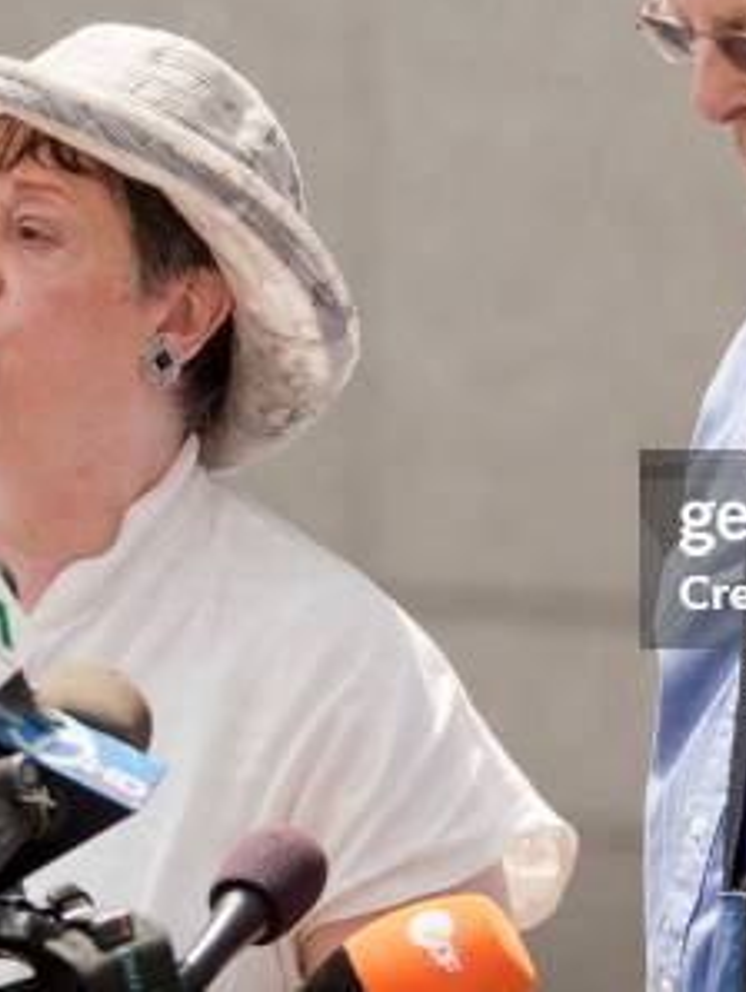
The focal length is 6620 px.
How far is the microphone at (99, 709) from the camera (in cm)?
493.7
